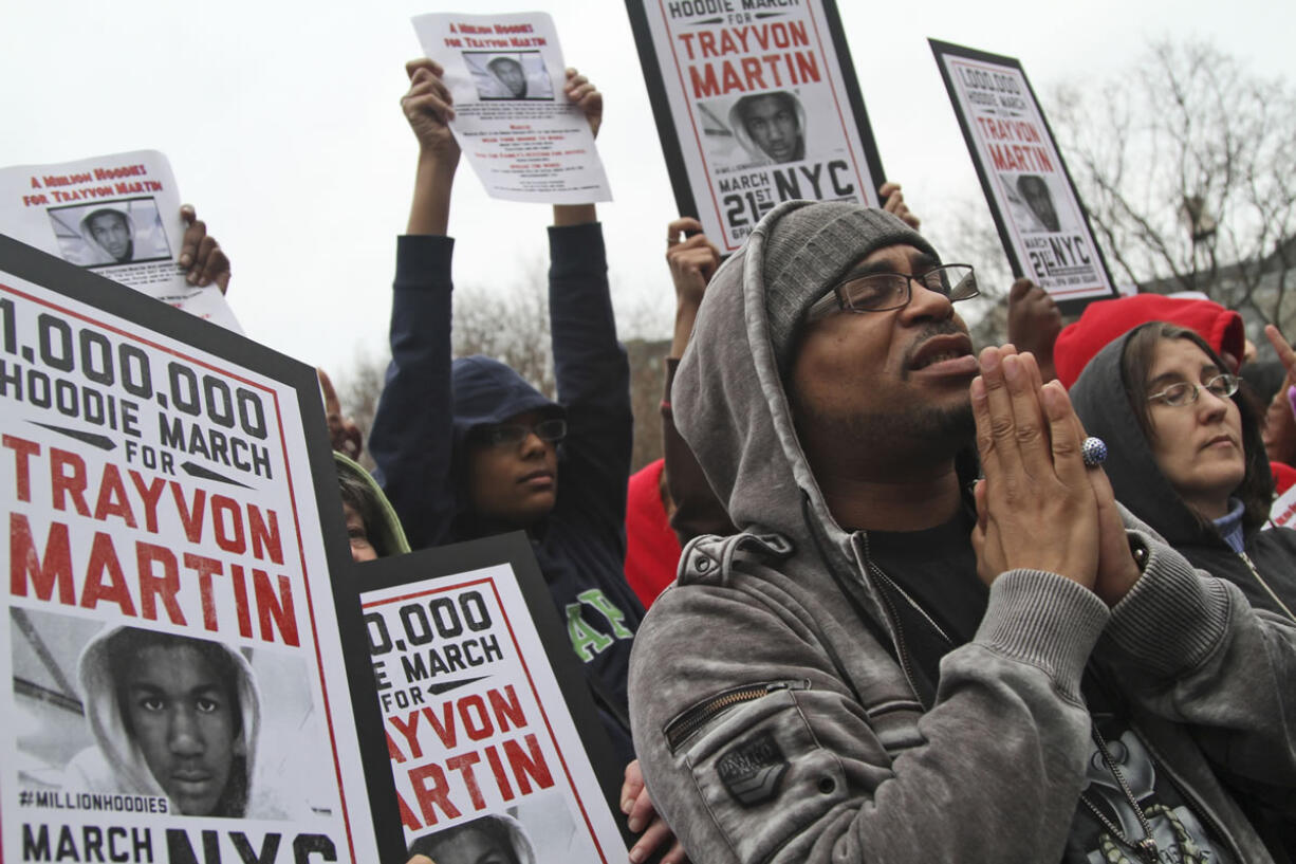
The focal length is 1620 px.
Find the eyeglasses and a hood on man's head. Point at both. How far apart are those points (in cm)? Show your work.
Eyeglasses: pixel (893, 291), depth ≈ 149.3 cm
Hood on man's head: pixel (764, 349), depth ≈ 148.9 cm
Gap in the image plane ≈ 13.0 cm
Depth gap = 149.3 - 148.9 = 0.4 cm
Total distance = √(gap in the image plane² + depth gap²) = √(13.0² + 0.4²) = 13.0 cm
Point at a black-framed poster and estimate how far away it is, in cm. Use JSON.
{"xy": [1024, 177], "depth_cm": 240.9}
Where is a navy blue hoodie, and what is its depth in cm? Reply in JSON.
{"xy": [502, 394], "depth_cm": 209.6}
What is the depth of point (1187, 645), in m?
1.357
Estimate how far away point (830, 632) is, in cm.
137.5
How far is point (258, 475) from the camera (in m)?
1.261
